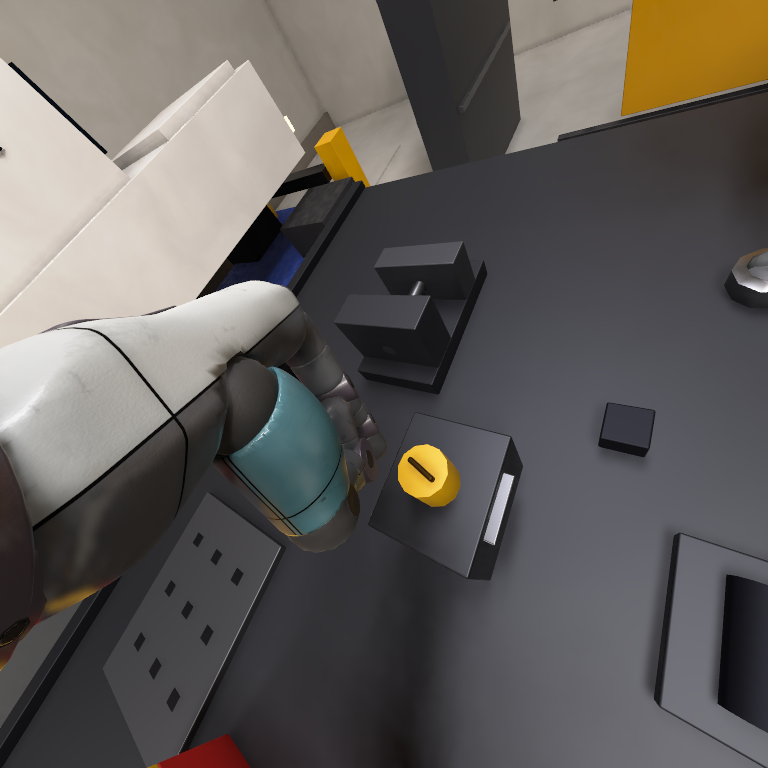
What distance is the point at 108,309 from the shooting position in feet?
4.443

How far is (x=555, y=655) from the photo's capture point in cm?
26.7

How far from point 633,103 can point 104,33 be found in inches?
140.13

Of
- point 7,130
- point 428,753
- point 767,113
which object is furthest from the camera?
point 7,130

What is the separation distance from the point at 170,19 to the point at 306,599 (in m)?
4.178

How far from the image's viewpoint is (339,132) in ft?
6.288

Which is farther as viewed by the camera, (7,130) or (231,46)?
(231,46)

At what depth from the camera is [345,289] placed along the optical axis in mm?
663

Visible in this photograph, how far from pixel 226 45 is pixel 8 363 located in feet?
14.455

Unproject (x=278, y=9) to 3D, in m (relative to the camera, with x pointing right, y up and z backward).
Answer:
(-1.026, 3.641, -3.129)

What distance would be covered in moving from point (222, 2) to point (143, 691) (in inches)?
181.42

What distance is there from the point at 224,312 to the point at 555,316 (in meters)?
0.425

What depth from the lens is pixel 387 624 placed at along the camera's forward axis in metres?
0.333

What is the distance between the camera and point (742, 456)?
10.84 inches

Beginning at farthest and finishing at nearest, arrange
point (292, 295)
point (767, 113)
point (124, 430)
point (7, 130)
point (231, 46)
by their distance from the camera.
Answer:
point (231, 46) > point (7, 130) > point (767, 113) > point (292, 295) > point (124, 430)

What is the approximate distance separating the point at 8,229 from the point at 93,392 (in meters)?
1.740

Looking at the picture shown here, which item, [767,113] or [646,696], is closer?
[646,696]

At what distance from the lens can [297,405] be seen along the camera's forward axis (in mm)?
99

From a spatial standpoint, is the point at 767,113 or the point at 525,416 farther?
the point at 767,113

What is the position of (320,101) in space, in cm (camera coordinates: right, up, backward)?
(-73.8, 328.5, -374.2)

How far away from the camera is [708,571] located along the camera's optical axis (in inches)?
9.45

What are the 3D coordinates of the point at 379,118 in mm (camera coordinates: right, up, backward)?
(-48, 2837, -3439)

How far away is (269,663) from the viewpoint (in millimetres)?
368
